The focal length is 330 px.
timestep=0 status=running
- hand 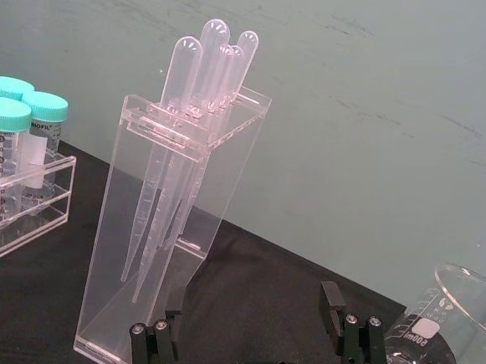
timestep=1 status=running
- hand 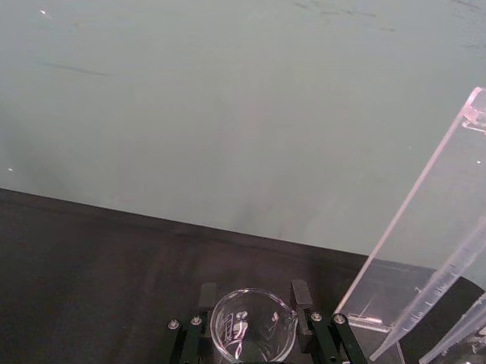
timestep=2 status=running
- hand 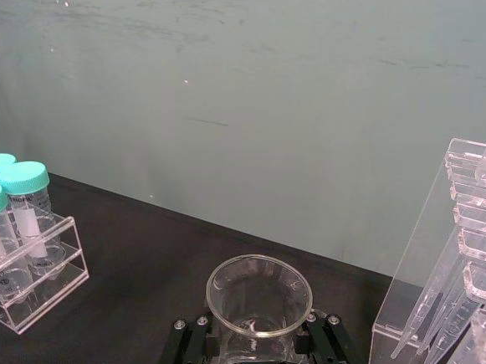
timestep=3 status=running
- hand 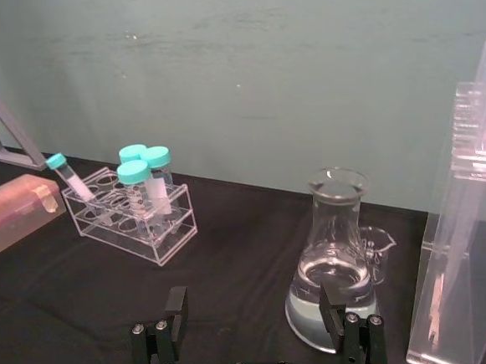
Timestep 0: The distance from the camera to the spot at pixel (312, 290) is 381 mm.
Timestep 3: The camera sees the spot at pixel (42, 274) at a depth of 408 mm.
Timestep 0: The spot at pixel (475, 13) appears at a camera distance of 578 mm.
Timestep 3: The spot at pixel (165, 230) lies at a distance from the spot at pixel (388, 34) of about 588 mm.
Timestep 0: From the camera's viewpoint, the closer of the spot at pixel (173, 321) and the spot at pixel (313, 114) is the spot at pixel (173, 321).
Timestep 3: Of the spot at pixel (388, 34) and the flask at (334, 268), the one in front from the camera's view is the flask at (334, 268).
